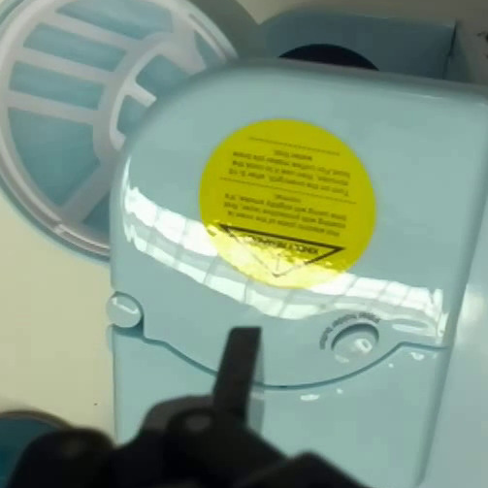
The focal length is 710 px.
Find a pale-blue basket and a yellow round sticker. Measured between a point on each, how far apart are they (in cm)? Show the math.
Pale-blue basket: at (108, 102), depth ≈ 31.2 cm
Yellow round sticker: at (287, 204), depth ≈ 25.7 cm
Gap across the image ≈ 9.4 cm
Depth gap = 31.2 - 25.7 = 5.5 cm
Distance = √(gap across the image² + depth gap²) = √(9.4² + 5.5²) = 10.9 cm
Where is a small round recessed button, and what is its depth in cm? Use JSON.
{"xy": [356, 341], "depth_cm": 27.8}
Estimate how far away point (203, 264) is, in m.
0.274
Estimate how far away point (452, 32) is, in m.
0.391
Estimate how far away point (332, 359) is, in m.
0.283
